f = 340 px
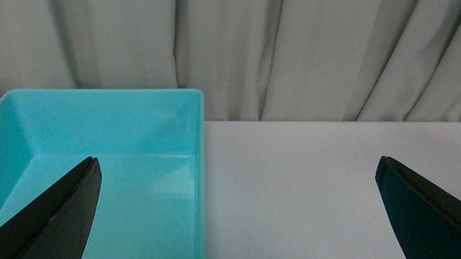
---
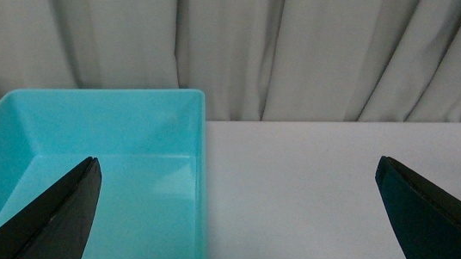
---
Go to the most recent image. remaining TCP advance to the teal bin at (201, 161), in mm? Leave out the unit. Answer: 170
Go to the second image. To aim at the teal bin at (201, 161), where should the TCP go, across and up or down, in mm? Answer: 10 to the left, then 154 down
